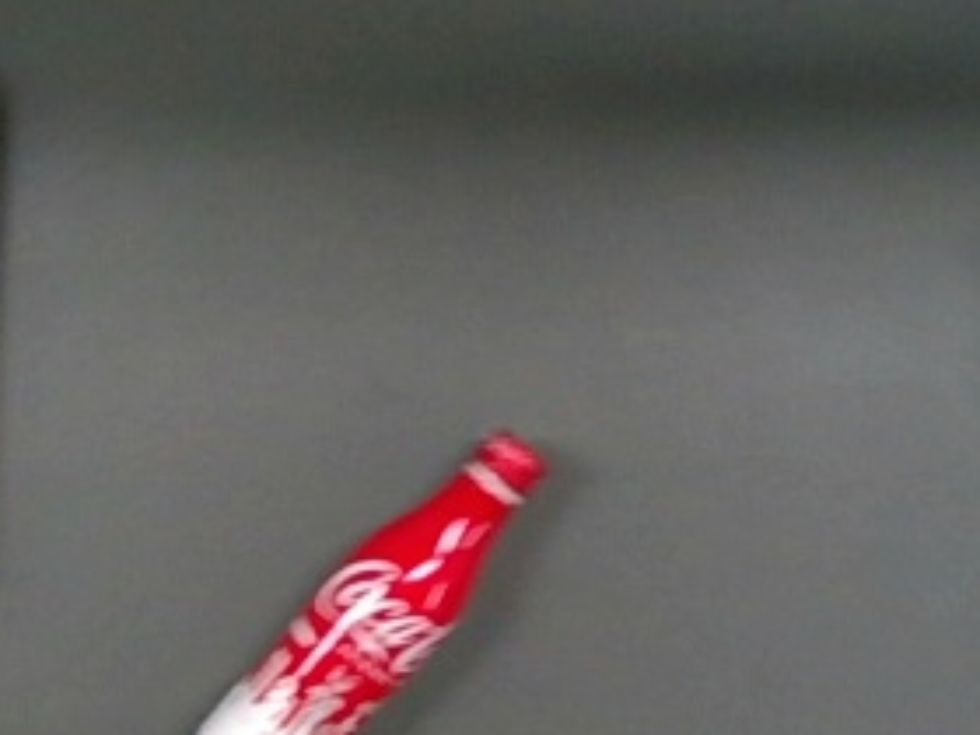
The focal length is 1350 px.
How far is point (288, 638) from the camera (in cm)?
56.3
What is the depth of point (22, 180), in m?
0.60
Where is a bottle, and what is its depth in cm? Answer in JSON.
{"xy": [390, 603], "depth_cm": 54.8}
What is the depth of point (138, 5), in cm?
59.5
